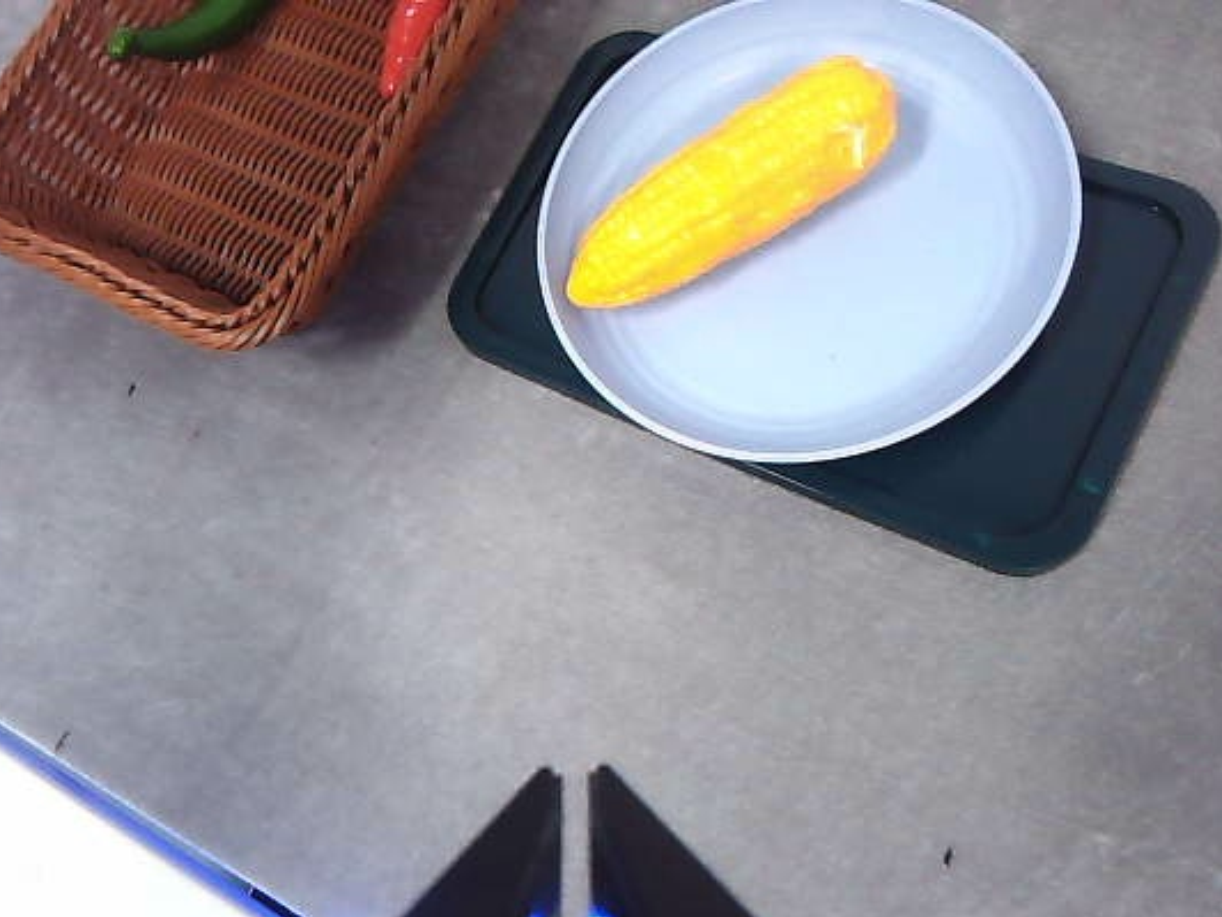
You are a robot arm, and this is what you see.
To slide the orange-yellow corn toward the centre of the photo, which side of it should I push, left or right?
Right.
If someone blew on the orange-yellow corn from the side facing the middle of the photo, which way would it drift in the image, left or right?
Right.
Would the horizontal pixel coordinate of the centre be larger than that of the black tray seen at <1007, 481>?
No.
